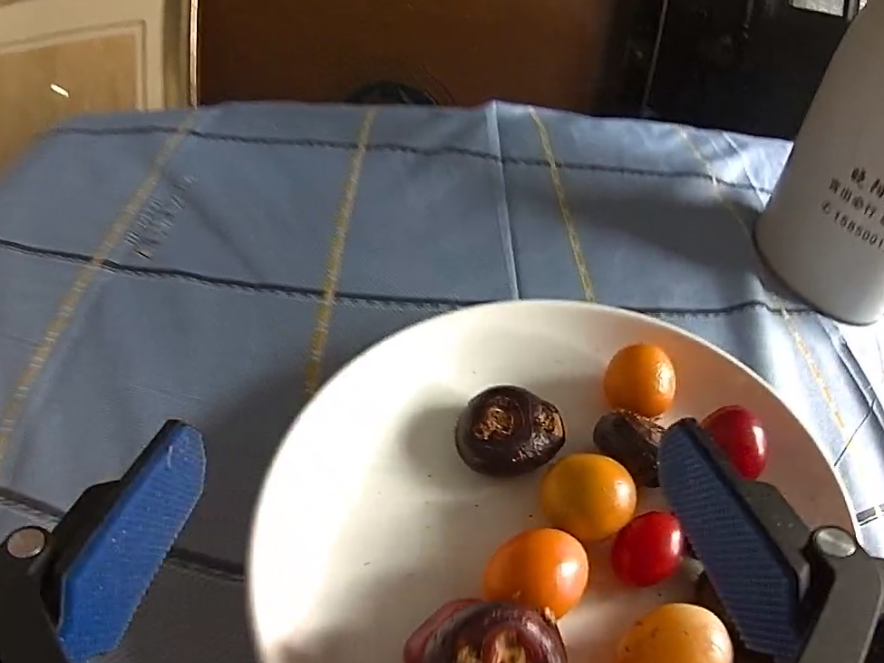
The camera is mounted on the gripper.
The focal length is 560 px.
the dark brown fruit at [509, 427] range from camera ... 22.5cm
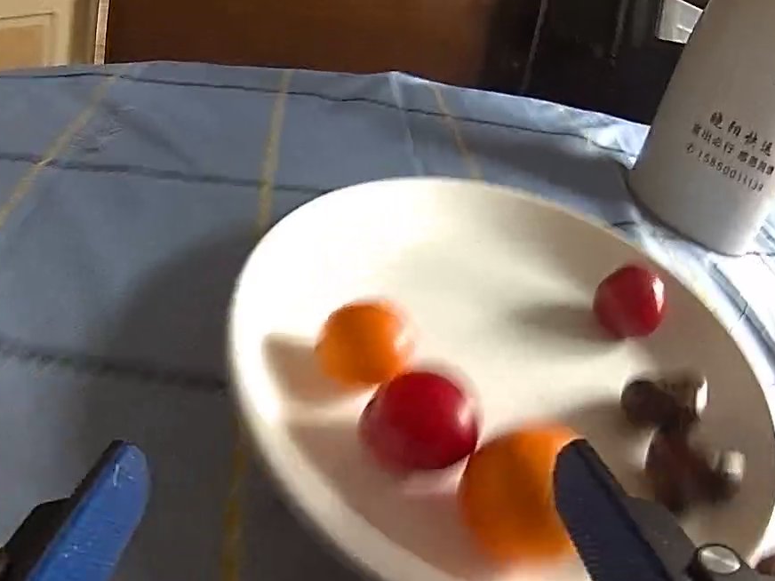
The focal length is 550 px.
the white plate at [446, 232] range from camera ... 30.1cm
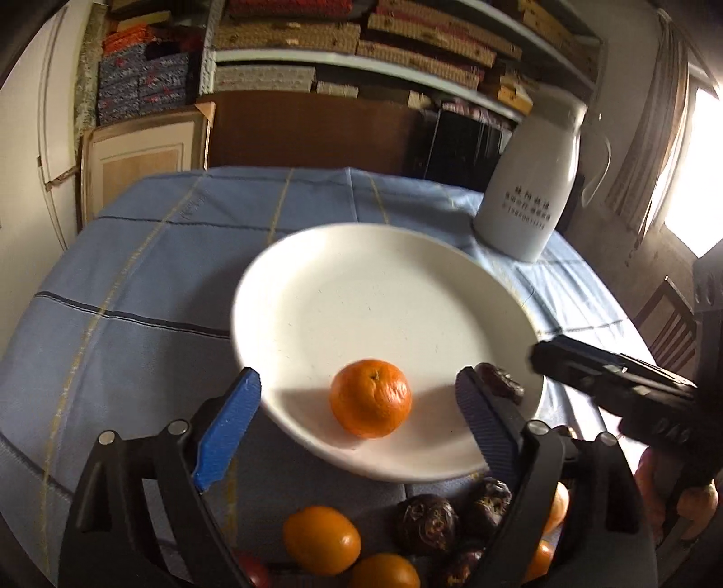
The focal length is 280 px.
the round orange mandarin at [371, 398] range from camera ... 13.3cm
